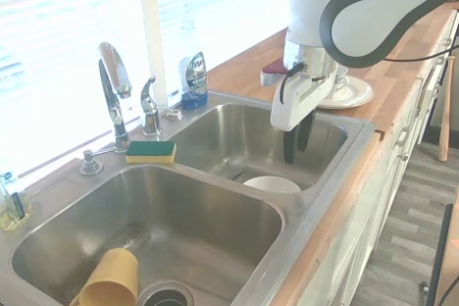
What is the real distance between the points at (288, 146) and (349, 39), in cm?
25.7
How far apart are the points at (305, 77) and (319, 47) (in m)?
0.050
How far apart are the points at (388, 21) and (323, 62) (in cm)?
15.6
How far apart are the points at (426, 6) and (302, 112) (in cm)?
24.9
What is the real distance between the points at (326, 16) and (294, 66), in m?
0.127
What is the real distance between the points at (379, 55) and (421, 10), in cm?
6.6
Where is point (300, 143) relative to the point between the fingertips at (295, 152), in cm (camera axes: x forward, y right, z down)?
1.8, 1.3, -1.9
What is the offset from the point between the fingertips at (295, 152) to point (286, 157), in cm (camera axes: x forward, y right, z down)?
-2.8, -2.2, 1.0
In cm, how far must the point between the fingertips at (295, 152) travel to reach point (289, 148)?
5.0
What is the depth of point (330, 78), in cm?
73.1
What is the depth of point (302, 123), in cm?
75.2
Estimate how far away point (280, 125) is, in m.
0.627
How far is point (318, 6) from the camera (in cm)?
56.8
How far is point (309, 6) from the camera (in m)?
0.572
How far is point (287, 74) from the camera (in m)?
0.592
